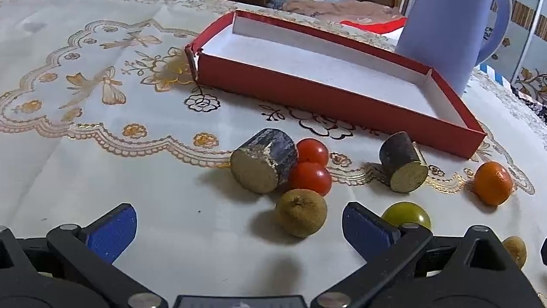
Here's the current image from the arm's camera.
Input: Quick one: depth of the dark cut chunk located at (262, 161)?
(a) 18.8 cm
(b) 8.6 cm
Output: (a)
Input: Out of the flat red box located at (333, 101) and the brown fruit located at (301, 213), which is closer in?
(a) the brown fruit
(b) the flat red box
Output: (a)
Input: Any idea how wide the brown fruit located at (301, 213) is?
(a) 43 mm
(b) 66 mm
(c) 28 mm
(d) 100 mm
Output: (c)
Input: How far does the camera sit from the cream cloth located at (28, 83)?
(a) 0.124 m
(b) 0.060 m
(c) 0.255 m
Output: (c)
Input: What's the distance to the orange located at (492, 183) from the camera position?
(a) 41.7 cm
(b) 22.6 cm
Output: (b)
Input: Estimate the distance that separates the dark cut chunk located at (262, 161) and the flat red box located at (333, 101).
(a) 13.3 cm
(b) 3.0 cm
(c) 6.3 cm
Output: (a)
